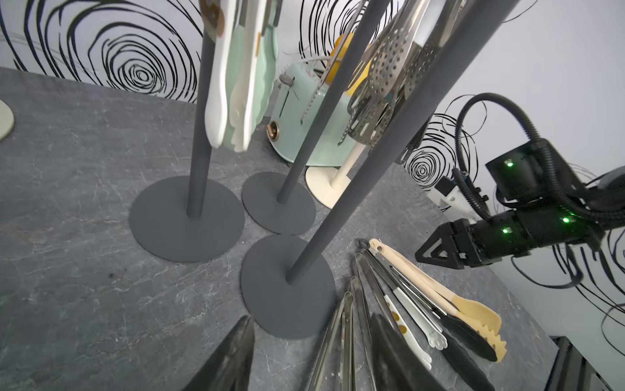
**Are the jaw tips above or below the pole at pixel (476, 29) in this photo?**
below

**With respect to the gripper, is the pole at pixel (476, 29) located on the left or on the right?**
right

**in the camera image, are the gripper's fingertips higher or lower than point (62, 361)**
higher

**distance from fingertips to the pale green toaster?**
38.3 cm

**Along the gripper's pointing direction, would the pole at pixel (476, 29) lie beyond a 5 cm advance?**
yep

